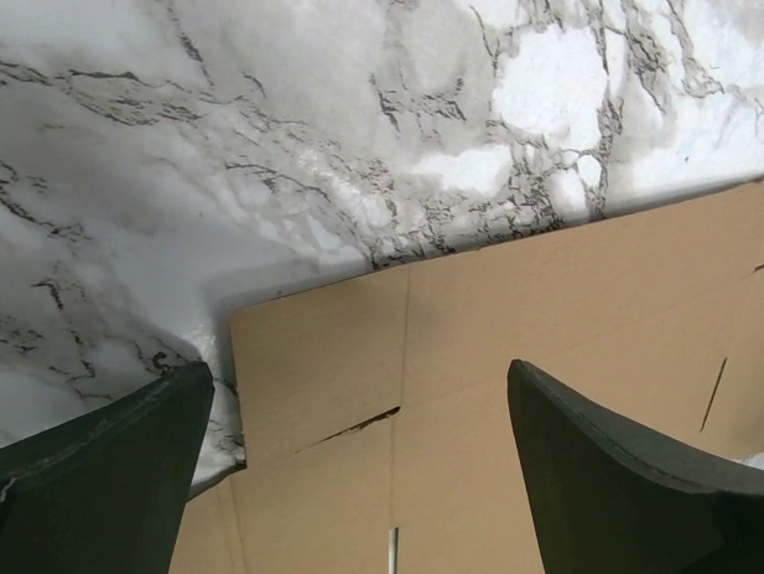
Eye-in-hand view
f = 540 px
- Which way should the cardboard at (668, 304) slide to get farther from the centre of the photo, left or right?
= right
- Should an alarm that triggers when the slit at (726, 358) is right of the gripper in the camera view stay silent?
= no
